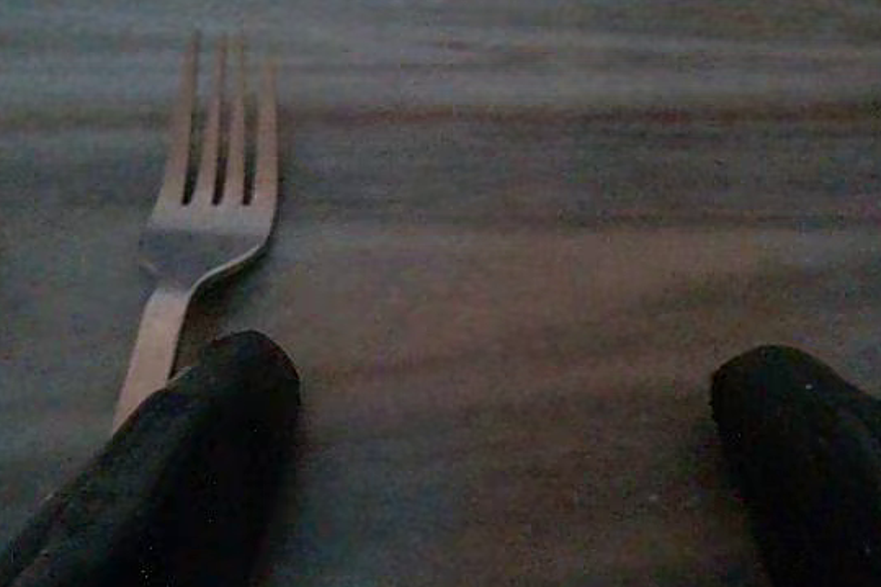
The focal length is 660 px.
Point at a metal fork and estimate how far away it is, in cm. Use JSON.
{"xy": [208, 229], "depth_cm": 12.0}
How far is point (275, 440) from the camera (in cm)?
9.1
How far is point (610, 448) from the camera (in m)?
0.100
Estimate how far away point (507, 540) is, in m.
0.089
